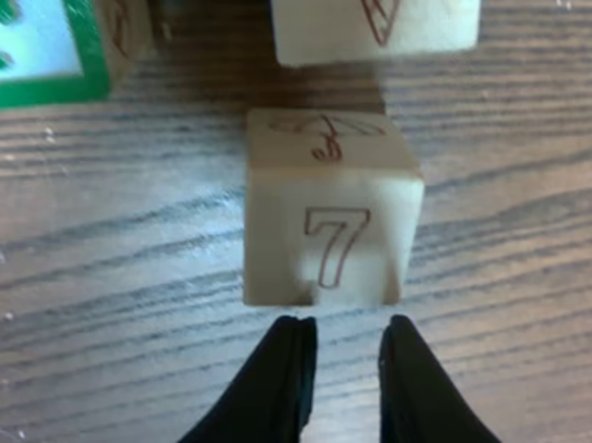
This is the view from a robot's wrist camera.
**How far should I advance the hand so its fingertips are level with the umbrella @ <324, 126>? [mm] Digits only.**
22

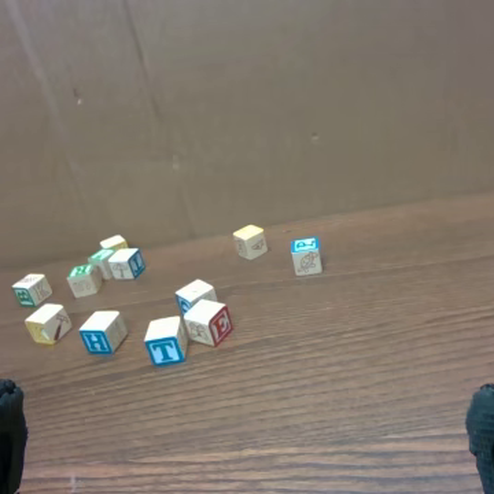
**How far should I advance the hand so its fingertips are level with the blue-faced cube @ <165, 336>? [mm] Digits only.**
252

